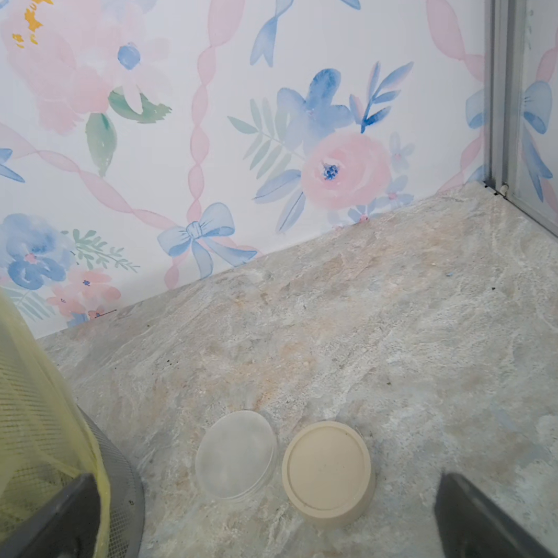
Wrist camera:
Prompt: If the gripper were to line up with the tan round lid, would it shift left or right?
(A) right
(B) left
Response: (A)

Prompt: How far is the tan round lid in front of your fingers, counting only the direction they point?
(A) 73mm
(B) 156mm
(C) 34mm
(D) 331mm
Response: (B)

